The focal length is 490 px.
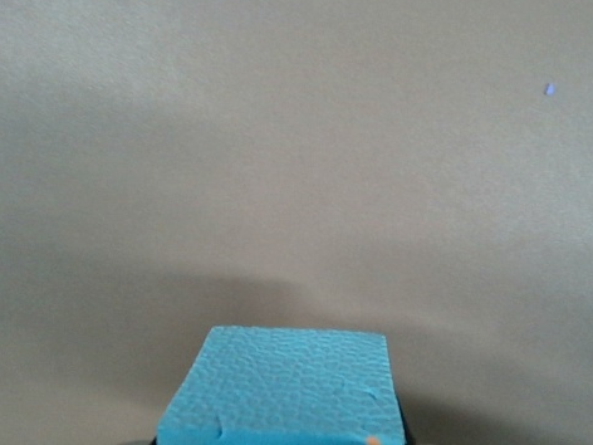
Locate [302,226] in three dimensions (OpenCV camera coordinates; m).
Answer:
(0.003, 0.002, 0.233)

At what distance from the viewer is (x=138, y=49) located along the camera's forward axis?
227 millimetres

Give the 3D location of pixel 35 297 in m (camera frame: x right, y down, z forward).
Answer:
(-0.128, 0.037, 0.243)

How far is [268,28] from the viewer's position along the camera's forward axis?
22.3 cm

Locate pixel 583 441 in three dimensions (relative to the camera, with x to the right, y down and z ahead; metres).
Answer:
(0.151, 0.115, 0.240)

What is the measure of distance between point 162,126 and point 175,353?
0.363ft

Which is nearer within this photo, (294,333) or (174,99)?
(294,333)

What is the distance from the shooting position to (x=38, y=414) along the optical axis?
0.824 feet

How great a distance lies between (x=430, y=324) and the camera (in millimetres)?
236

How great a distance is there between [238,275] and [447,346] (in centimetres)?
11.0

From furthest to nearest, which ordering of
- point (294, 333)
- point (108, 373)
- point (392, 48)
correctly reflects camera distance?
point (108, 373), point (392, 48), point (294, 333)

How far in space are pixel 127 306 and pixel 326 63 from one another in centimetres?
15.0

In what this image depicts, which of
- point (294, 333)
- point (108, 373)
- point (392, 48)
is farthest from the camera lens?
point (108, 373)

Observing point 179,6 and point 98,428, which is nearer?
point 179,6

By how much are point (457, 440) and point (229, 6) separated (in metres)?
0.239

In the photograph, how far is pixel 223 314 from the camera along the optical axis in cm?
24.0

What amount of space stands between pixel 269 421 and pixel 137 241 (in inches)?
5.89

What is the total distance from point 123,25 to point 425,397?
228mm

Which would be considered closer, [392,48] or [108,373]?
[392,48]

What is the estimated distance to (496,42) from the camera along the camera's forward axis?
219 millimetres

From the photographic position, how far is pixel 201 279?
0.238 m

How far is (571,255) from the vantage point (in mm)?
229

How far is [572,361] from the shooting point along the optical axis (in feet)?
0.772
